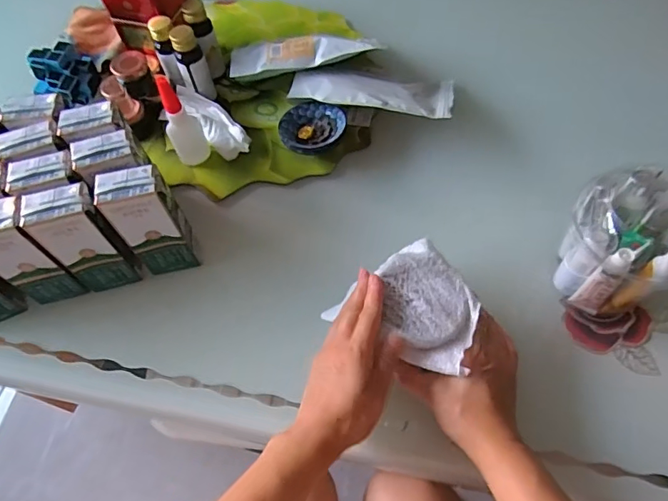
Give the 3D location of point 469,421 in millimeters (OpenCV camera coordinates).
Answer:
(109, 138, 398)

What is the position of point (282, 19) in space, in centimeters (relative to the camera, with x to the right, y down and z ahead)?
(-7.9, -35.6, 75.8)

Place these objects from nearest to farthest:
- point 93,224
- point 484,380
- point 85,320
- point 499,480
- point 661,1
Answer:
1. point 499,480
2. point 484,380
3. point 93,224
4. point 85,320
5. point 661,1

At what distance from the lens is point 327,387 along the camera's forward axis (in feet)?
1.289

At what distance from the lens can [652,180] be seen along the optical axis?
1.397 feet

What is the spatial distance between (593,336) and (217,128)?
0.489 meters

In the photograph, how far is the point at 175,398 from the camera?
3.126 ft

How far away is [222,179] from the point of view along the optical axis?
1.997 feet

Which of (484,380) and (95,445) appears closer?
(484,380)

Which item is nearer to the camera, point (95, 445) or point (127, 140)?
point (127, 140)

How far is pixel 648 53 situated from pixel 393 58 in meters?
0.381

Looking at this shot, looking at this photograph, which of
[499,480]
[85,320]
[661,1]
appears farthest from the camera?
[661,1]

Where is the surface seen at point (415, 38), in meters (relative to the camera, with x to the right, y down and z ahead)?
(0.138, -0.361, 0.837)

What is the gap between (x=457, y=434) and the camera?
0.402 meters

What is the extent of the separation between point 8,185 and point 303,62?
1.133 ft

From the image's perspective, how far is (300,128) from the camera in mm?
601

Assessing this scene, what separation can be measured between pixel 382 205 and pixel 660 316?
33.5cm

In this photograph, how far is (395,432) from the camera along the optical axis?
2.094 ft

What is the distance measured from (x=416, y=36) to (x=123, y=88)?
1.592 feet

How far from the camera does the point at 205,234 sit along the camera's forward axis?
0.610 m

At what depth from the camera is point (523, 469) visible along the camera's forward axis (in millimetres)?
361

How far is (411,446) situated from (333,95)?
445 millimetres

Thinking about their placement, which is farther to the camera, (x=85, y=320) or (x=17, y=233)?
(x=85, y=320)
